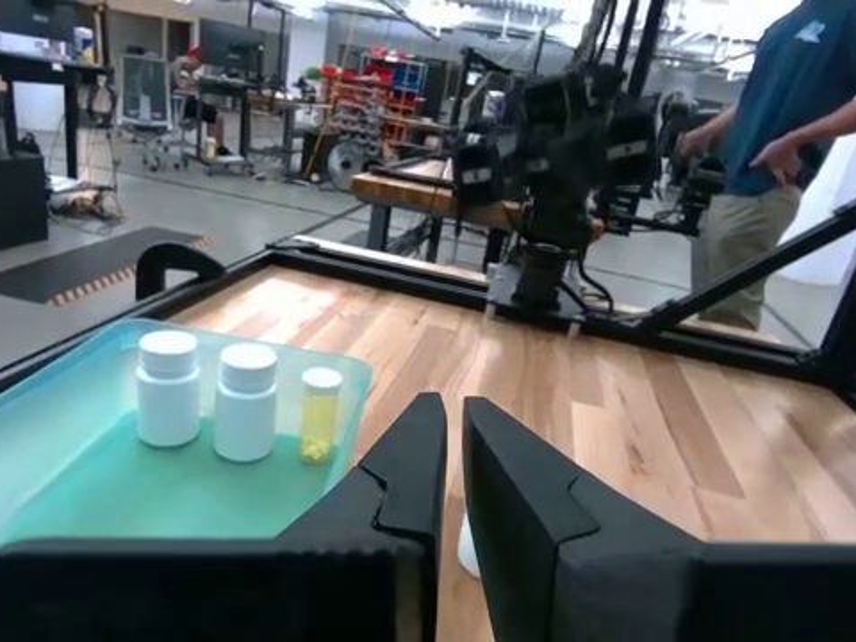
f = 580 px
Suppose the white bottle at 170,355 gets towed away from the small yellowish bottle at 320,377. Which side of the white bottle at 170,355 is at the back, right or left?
Right.
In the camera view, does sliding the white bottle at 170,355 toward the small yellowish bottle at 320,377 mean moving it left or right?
Right.
